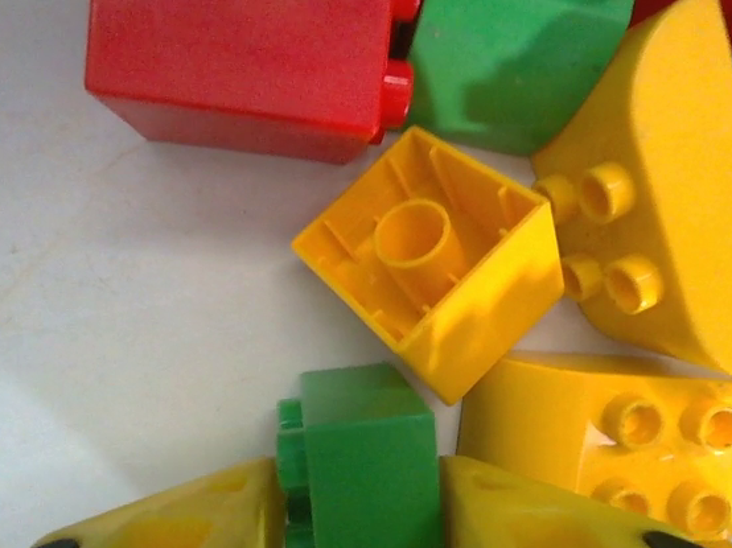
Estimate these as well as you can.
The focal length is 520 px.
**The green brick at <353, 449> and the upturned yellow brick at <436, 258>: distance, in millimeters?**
My estimate is 31 millimeters.

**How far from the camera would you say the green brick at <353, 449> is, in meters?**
Maybe 0.074 meters.

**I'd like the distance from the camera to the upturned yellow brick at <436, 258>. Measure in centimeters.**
8.0 centimeters or so.

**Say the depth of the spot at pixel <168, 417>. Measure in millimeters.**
Roughly 98 millimeters.

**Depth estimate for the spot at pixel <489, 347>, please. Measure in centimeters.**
Somewhere near 8.9 centimeters.

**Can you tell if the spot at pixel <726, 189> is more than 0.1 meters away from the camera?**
No

